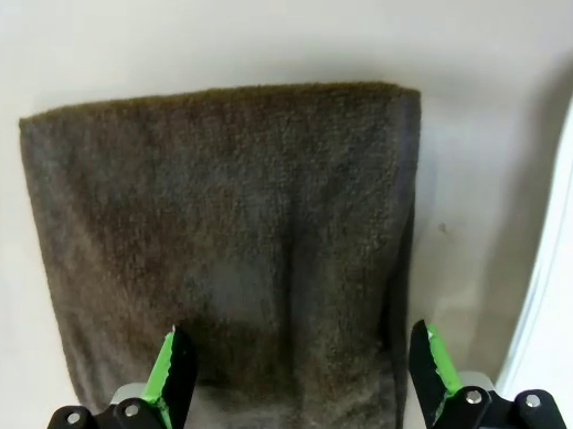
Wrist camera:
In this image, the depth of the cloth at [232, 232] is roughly 5.6 inches.
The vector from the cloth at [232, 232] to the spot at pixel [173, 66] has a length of 2.7 inches.
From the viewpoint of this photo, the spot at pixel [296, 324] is 5.7 inches away.
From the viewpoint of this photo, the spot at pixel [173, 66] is 5.7 inches away.
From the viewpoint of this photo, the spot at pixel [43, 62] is 6.0 inches away.
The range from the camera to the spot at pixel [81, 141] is 5.8 inches.
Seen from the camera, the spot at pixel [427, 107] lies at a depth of 5.3 inches.
